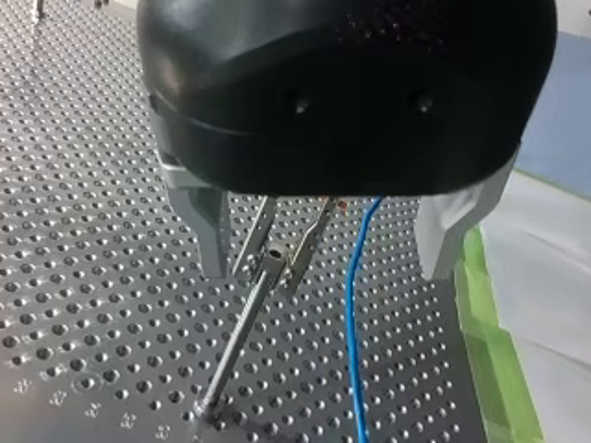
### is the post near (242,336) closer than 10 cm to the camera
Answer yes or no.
no

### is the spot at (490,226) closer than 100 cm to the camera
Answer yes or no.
yes

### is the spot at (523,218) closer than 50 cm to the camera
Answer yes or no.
no

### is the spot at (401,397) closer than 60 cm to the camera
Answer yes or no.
yes

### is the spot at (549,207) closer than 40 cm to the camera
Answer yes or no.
no

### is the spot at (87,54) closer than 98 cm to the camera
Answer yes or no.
yes

